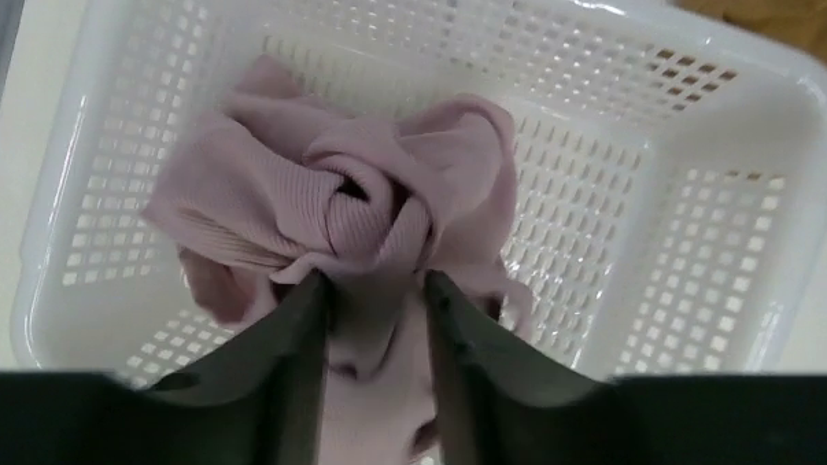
Would a gripper entering from the left border of the photo reach the white basket at (672, 143) sooner than one entering from the right border?
(A) yes
(B) no
Answer: B
Would swinging the camera left bring the pink garment at (283, 187) closer to the middle of the image?
(A) yes
(B) no
Answer: A
